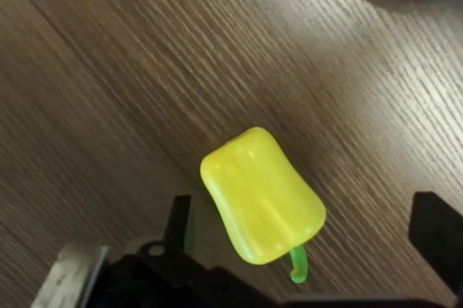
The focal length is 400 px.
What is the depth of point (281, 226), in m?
0.175
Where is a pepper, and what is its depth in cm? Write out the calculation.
Pixel: (263, 199)
Edge pixels: (229, 236), (307, 184)
Span in pixels = √((307 − 229)² + (236 − 184)²) = 94 px
Physical span ≈ 4.3 cm
Distance from the camera = focal length × physical span / span in pixels = 400 × 4.3 / 94 = 18.3 cm
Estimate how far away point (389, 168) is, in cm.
21.1
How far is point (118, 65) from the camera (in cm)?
20.1
